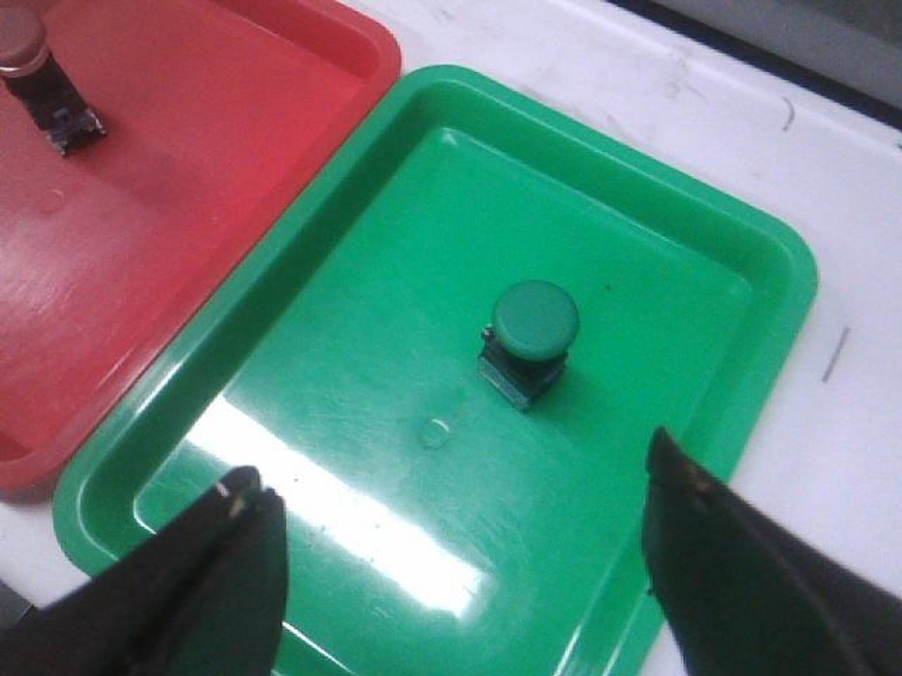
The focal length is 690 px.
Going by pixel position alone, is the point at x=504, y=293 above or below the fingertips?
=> above
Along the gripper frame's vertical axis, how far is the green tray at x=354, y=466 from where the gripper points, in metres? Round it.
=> down 0.12 m
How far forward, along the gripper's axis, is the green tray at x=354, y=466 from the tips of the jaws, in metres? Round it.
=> 0.20 m
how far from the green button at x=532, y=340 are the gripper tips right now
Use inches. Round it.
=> 7 in
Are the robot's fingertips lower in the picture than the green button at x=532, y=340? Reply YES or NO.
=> YES
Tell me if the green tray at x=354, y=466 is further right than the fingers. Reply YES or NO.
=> NO
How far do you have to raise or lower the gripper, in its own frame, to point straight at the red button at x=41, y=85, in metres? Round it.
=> up 0.06 m
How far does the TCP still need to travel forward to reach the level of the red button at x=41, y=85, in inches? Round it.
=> 11 in
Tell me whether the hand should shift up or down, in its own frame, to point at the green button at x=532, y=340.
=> down
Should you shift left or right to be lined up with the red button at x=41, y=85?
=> left
